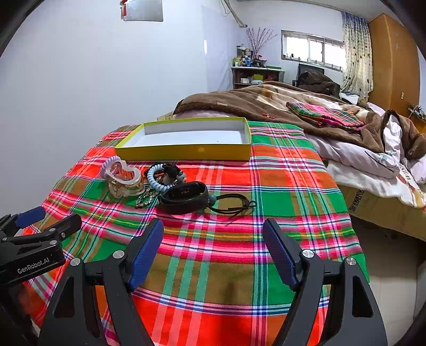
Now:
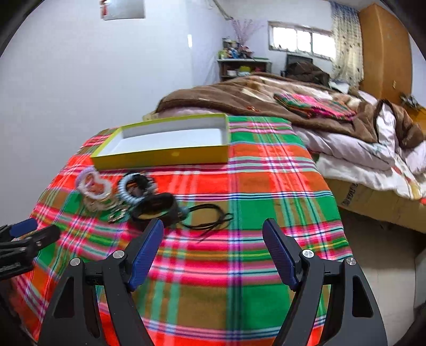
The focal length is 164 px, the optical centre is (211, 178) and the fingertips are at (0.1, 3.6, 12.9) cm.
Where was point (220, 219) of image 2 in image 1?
[245, 205]
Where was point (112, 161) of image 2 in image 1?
[138, 152]
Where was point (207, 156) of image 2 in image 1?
[230, 153]
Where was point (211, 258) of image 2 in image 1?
[237, 239]
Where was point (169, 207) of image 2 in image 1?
[198, 194]
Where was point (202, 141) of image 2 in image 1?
[224, 141]
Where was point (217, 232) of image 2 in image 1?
[242, 217]
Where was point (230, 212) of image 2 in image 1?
[254, 201]
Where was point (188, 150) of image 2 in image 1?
[213, 147]
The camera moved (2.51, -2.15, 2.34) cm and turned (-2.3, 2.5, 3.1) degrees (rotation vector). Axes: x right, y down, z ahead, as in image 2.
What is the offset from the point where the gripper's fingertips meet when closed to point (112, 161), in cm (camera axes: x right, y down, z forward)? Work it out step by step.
In image 1: (138, 152)
Lens distortion: too large to triangulate
Estimated depth: about 26.7 cm
Right of the camera: about -18.6 cm
Down from the camera: about -3.3 cm
From the fingertips = (right, down, depth) - fingertips = (-18.6, -3.3, 26.7) - (0.1, 3.6, 12.9) = (-18.7, -6.9, 13.8) cm
Between the fingers? no
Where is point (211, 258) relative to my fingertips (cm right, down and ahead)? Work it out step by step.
In image 1: (237, 239)
Lens distortion: too large to triangulate
Estimated depth: about 15.0 cm
Right of the camera: about -0.1 cm
Down from the camera: about 8.0 cm
From the fingertips = (right, down, depth) - fingertips = (-0.1, 8.0, 15.0) - (0.1, 3.6, 12.9) = (-0.2, 4.4, 2.1) cm
Between the fingers? no
